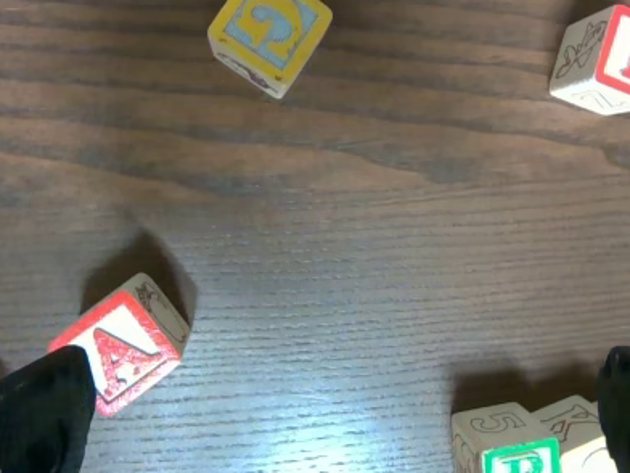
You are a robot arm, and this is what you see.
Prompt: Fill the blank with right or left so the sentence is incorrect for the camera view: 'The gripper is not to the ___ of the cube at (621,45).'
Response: left

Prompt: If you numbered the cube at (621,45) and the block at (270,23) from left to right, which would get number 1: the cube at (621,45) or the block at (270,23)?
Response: the block

